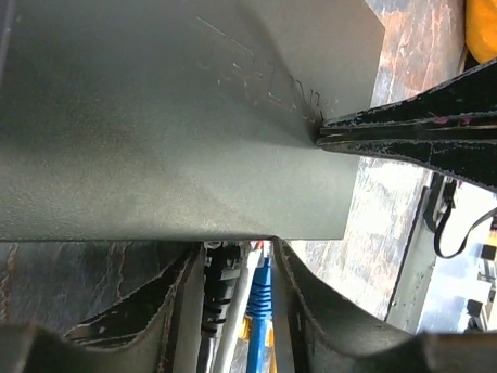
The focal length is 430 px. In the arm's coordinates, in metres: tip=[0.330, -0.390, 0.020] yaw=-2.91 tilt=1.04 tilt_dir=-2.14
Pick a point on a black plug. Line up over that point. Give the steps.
Black plug: pixel (221, 286)
Where the gripper would land: (235, 248)
Offset right in the picture ≈ -0.011 m
Offset up in the picture ≈ -0.010 m
Picture right, in the arm's axes = (cos(yaw), sin(yaw)) = (cos(-2.91), sin(-2.91)) = (-0.973, -0.230)
Picture up, in the arm's axes = (-sin(yaw), cos(yaw)) = (0.230, -0.973)
Move = offset right × picture right + offset up × picture up = -0.011 × (-0.973, -0.230) + (-0.010) × (0.230, -0.973) = (0.008, 0.012) m
Target = tip + move = (0.330, -0.390) + (0.008, 0.012) = (0.338, -0.378) m
Distance to move = √(0.008² + 0.012²) = 0.014 m
Lined up to begin with (within 0.02 m)? 0.014 < 0.02, so yes
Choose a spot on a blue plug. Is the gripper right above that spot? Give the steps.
Blue plug: pixel (259, 297)
Where the gripper would land: (235, 248)
Offset right in the picture ≈ 0.014 m
Offset up in the picture ≈ -0.025 m
Picture right, in the arm's axes = (cos(yaw), sin(yaw)) = (cos(-2.91), sin(-2.91)) = (-0.973, -0.230)
Picture up, in the arm's axes = (-sin(yaw), cos(yaw)) = (0.230, -0.973)
Move = offset right × picture right + offset up × picture up = 0.014 × (-0.973, -0.230) + (-0.025) × (0.230, -0.973) = (-0.019, 0.021) m
Target = tip + move = (0.330, -0.390) + (-0.019, 0.021) = (0.311, -0.369) m
Distance to move = √((-0.019)² + 0.021²) = 0.028 m
Lined up (within 0.02 m)? 0.028 ≥ 0.02, so no
